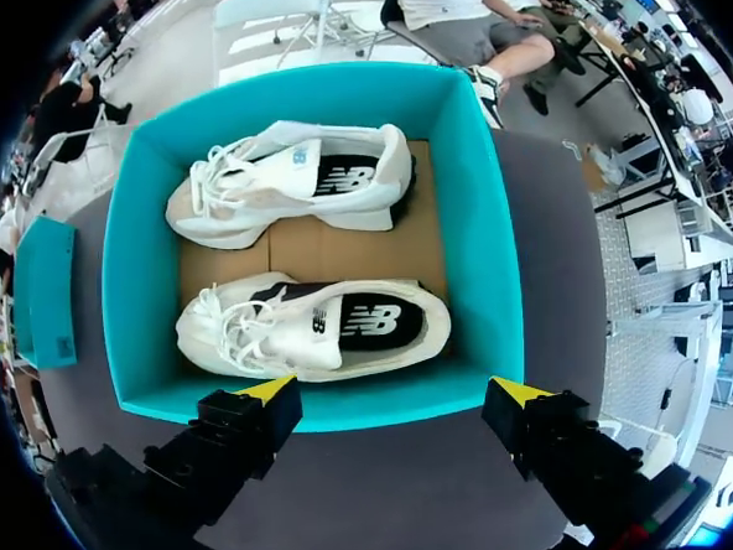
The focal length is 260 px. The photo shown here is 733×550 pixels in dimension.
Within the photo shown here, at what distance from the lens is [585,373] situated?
0.296 metres

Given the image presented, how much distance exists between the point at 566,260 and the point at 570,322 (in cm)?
9.7

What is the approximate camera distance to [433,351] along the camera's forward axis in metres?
0.184

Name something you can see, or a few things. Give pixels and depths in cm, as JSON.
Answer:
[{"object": "teal shoebox", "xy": [481, 229], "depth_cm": 20.7}]

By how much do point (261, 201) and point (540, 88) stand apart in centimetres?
211.7

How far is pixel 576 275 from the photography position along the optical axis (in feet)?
1.027

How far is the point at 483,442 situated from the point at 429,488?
0.105 meters

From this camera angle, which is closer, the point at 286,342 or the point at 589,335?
the point at 286,342

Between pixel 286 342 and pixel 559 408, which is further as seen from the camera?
pixel 286 342

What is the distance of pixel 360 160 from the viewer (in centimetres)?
26.3

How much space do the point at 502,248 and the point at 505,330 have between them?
2.48 inches

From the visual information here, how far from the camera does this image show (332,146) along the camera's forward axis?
24.8cm

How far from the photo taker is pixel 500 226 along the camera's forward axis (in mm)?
176

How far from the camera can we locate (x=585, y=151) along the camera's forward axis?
105.6cm

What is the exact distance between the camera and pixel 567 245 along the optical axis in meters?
0.319

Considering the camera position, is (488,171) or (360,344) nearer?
(488,171)

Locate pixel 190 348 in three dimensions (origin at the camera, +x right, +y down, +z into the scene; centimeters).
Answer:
(-19.0, 7.4, 22.3)

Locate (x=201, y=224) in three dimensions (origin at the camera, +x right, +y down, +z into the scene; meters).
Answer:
(-0.177, -0.054, 0.234)
